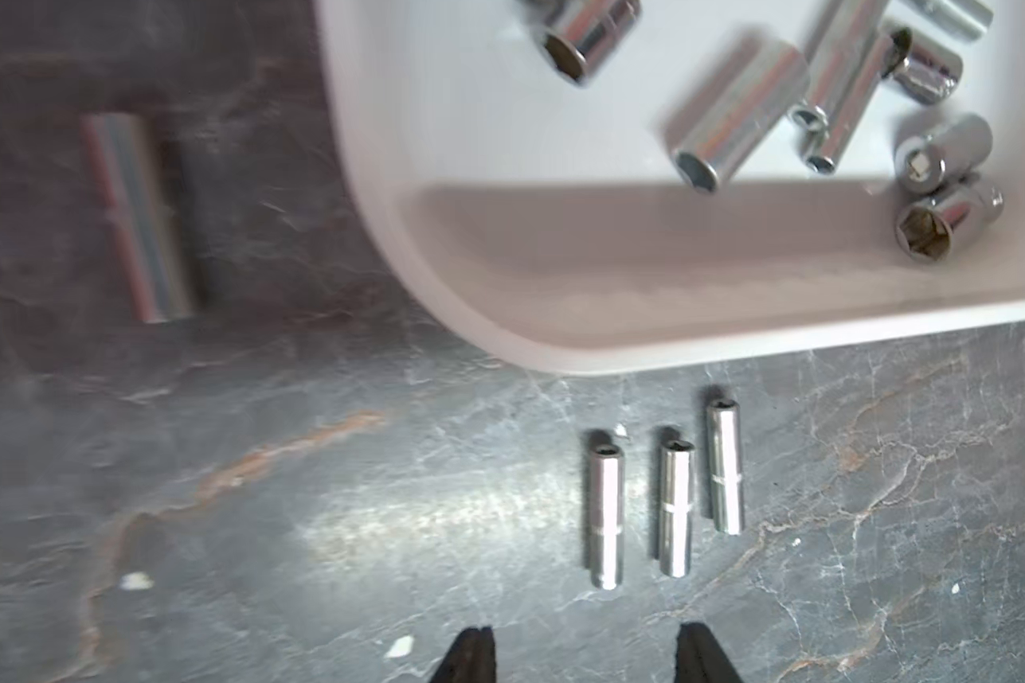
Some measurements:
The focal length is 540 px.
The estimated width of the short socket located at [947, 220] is 22mm.
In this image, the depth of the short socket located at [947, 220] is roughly 195mm.
